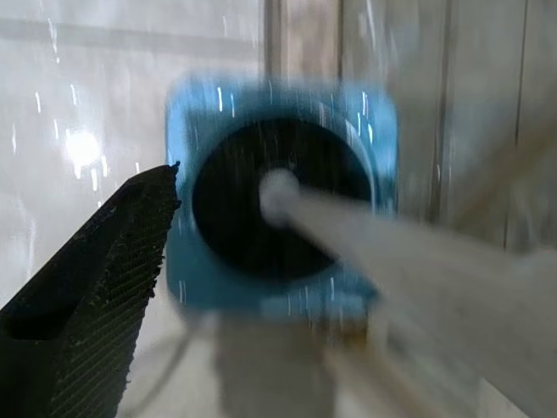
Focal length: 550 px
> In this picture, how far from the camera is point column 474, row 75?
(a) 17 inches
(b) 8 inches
(a) 17 inches
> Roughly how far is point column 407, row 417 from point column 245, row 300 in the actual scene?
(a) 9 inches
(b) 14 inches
(a) 9 inches
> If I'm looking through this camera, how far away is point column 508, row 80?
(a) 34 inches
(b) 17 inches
(b) 17 inches
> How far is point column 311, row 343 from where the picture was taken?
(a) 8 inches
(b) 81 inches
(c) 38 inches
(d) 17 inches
(d) 17 inches
